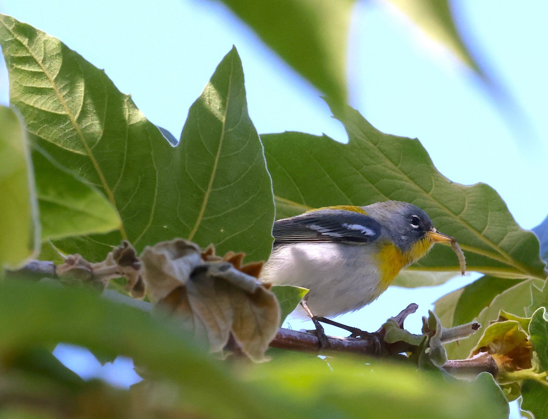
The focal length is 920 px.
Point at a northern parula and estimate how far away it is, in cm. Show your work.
Position in the image: (348, 251)
Endpoints: (261, 274), (454, 238)
Size in the image = √((454 - 261)² + (274 - 238)²) = 196 px
Real size ≈ 8.1 cm
Distance from the camera = focal length × real size / size in the image = 920 × 8.1 / 196 = 38.0 cm
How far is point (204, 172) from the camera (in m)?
0.208
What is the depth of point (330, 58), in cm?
13.3
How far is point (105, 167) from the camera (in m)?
0.209
